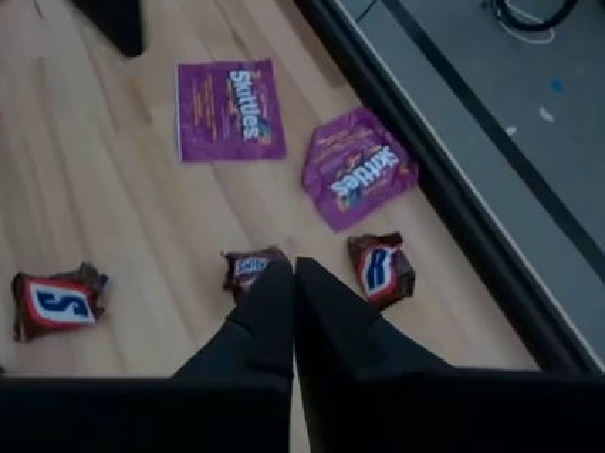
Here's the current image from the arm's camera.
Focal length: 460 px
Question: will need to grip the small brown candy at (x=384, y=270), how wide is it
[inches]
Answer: ~1.2 in

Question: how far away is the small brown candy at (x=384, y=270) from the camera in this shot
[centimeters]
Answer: ~27.0 cm

